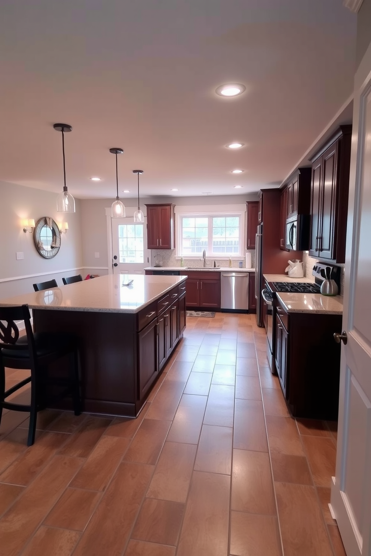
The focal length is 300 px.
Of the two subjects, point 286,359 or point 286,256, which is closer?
point 286,359

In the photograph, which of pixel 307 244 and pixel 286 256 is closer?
pixel 307 244

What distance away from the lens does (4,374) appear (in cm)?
225

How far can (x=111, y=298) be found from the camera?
105 inches

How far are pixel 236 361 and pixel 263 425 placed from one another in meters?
1.26

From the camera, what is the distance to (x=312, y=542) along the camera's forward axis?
1421 mm

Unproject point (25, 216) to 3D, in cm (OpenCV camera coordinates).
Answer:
(-273, -105, 518)

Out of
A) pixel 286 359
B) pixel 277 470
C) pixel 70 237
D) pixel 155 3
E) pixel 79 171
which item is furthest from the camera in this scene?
pixel 70 237

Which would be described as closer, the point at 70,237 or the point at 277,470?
the point at 277,470

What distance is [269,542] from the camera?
4.66ft

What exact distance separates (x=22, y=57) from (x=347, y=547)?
9.28 ft

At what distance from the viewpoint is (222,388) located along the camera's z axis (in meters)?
2.94

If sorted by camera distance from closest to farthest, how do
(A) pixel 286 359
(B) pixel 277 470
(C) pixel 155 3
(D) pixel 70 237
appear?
(C) pixel 155 3 < (B) pixel 277 470 < (A) pixel 286 359 < (D) pixel 70 237

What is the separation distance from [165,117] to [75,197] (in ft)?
16.0

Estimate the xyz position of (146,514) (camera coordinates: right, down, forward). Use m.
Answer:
(-0.20, 1.23, 1.57)

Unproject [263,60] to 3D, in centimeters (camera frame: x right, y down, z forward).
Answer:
(42, -117, 163)

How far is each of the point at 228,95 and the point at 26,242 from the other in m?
4.43

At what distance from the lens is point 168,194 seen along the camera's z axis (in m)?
6.25

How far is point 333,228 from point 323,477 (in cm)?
178

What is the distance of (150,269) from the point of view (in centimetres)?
632

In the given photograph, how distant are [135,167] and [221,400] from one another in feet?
9.80

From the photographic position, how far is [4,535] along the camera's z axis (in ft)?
4.77

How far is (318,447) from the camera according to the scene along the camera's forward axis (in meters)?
2.09
